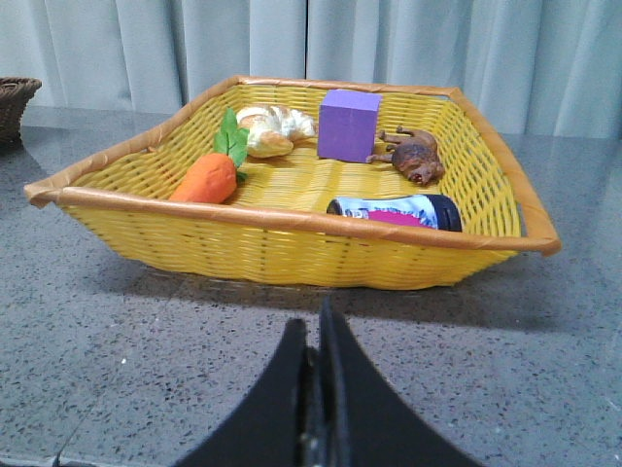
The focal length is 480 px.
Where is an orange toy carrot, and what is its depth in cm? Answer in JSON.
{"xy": [210, 180], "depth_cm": 38.5}
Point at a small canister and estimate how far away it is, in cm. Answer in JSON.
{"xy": [432, 211], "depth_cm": 29.6}
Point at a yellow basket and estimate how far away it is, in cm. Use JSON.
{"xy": [273, 233], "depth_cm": 25.7}
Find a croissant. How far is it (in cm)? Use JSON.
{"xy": [275, 125], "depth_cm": 50.6}
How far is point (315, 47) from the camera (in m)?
0.709
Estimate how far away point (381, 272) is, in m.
0.278
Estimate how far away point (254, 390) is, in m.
0.082
